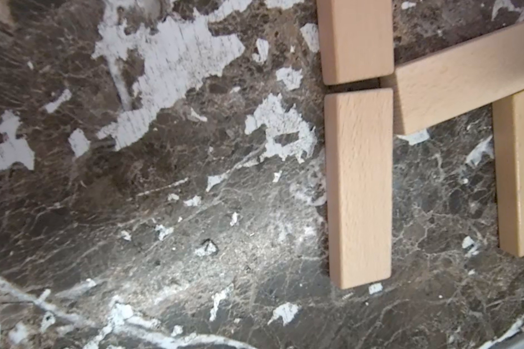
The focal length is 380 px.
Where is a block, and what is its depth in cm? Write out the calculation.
Position in the image: (357, 114)
Edges: (358, 91), (361, 284)
Span in the image = sqrt((361 - 358)^2 + (284 - 91)^2) = 193 px
Actual span: about 8.8 cm
Distance from the camera = focal length * actual span / span in the image = 380 * 8.8 / 193 = 17.3 cm
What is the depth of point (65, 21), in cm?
14.1
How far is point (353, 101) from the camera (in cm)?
16.5
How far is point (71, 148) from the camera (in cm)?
15.2
